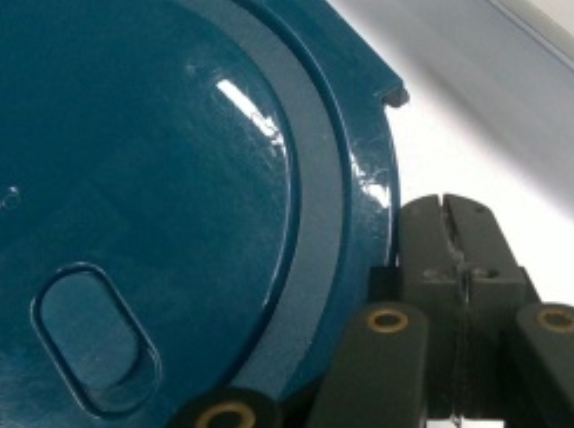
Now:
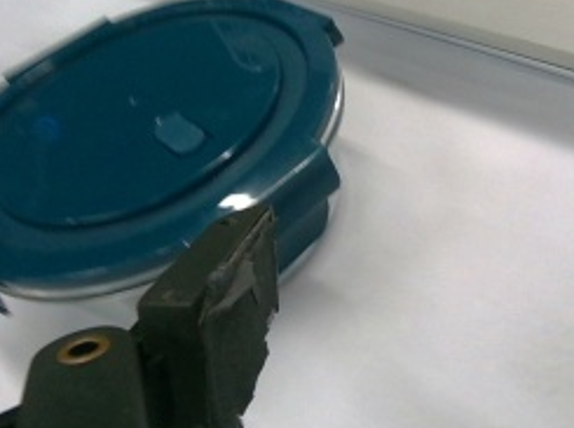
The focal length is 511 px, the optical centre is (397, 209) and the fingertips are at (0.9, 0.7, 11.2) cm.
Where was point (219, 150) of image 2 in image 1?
[174, 408]
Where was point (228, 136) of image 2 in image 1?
[187, 373]
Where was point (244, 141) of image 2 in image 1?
[217, 385]
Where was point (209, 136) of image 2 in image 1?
[147, 357]
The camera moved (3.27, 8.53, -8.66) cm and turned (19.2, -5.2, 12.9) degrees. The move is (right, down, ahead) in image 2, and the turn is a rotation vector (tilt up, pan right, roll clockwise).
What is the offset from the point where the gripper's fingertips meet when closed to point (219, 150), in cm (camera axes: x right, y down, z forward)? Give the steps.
Same point in image 1: (174, 408)
Lens distortion: small
With the camera's turn undone = (174, 408) rotated by (-19.2, 5.2, -12.9) degrees = (263, 685)
Disparity in y = 685 - 150 = 535 px
Pixels from centre = 685 - 209 = 476 px
Depth = (focal length × move down - pixels from centre × move ahead) / disparity = (511 × 8.53 - 476 × (-8.66)) / 535 = (4358.83 - (-4122.16)) / 535 = 8480.99 / 535 = 15.9 cm
Right of the camera = (x - centre x) × depth / focal length = (219 - 397) × 15.9 / 511 = -5.5 cm
Down from the camera = (y - centre y) × depth / focal length = (150 - 209) × 15.9 / 511 = -1.8 cm
From the fingertips = (right, down, depth) - fingertips = (-5.5, -1.8, 15.9) - (0.9, 0.7, 11.2) = (-6.4, -2.5, 4.7) cm
If I closed now, would that point be between the fingertips? no
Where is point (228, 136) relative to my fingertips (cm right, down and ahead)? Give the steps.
Same point in image 1: (187, 373)
Lens distortion: small
With the camera's turn undone = (187, 373) rotated by (-19.2, 5.2, -12.9) degrees = (272, 632)
Disparity in y = 632 - 136 = 496 px
Pixels from centre = 632 - 209 = 423 px
Depth = (focal length × move down - pixels from centre × move ahead) / disparity = (511 × 8.53 - 423 × (-8.66)) / 496 = (4358.83 - (-3663.18)) / 496 = 8022.01 / 496 = 16.2 cm
Right of the camera = (x - centre x) × depth / focal length = (228 - 397) × 16.2 / 511 = -5.4 cm
Down from the camera = (y - centre y) × depth / focal length = (136 - 209) × 16.2 / 511 = -2.3 cm
From the fingertips = (right, down, depth) - fingertips = (-5.4, -2.3, 16.2) - (0.9, 0.7, 11.2) = (-6.3, -3.0, 5.0) cm
If I closed now, would that point be between the fingertips? no
